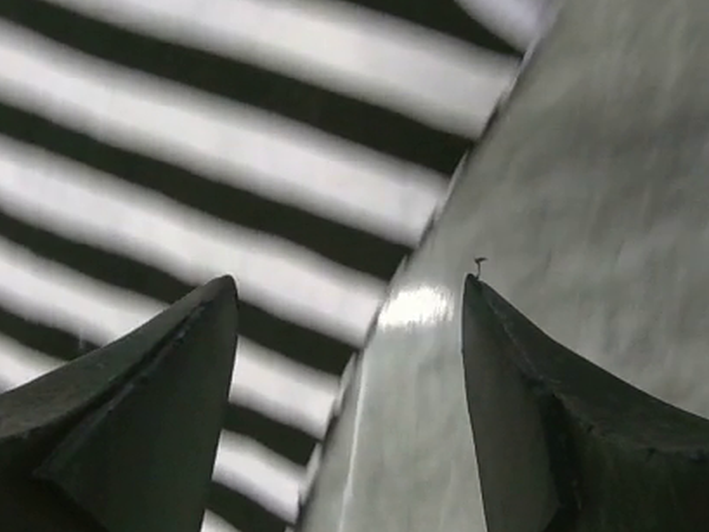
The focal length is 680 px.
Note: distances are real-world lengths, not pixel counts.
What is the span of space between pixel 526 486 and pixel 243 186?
0.510 feet

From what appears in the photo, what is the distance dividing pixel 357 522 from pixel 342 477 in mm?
19

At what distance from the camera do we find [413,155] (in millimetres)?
203

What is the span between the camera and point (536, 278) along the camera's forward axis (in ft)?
0.677

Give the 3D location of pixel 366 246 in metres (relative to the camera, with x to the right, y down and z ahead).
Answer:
(0.004, -0.006, 0.217)

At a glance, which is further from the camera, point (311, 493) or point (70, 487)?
point (311, 493)

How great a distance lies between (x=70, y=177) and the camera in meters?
0.236

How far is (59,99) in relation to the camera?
0.745 feet

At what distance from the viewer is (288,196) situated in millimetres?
218

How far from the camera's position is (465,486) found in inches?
9.29

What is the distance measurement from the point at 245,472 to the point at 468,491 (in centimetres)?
8.2

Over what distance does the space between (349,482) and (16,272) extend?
144 mm

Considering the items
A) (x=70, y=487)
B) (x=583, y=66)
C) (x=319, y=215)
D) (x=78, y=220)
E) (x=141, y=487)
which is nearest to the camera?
(x=70, y=487)

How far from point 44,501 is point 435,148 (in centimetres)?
15.6

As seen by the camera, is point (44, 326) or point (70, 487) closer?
point (70, 487)

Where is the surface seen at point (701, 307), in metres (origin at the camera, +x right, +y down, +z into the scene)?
(0.101, 0.012, 0.197)

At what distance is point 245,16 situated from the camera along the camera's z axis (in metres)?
0.202

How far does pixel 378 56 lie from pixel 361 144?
1.06 inches

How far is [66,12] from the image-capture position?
0.216 m

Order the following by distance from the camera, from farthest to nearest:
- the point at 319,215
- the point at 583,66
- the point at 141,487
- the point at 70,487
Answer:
the point at 319,215 > the point at 583,66 > the point at 141,487 > the point at 70,487

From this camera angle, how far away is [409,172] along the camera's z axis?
0.206 metres

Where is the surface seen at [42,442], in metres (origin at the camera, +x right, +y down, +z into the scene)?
(-0.030, 0.017, 0.067)

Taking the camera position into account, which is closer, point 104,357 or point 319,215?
point 104,357
